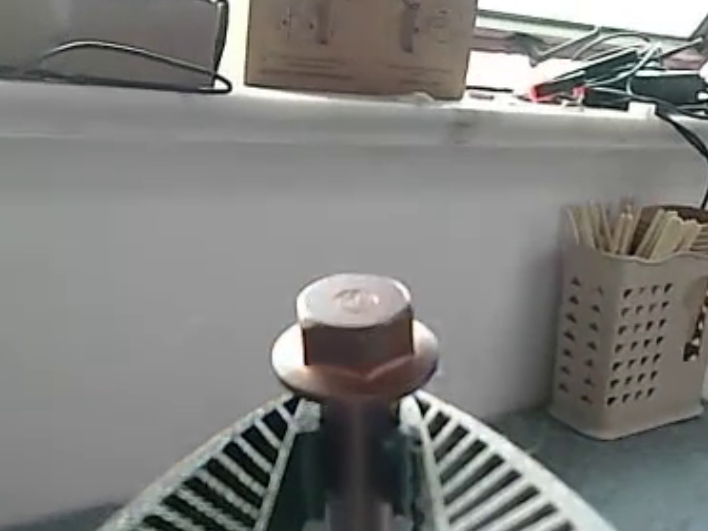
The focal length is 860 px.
The spot at pixel (705, 122) and the spot at pixel (316, 212): which is further from the camera? -> spot at pixel (705, 122)
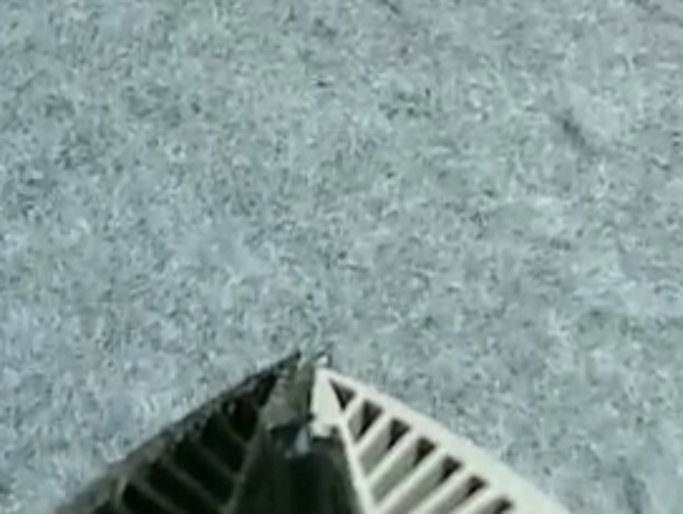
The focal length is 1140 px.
The spot at pixel (399, 230) and the spot at pixel (265, 406): which is further from the camera? -> spot at pixel (399, 230)
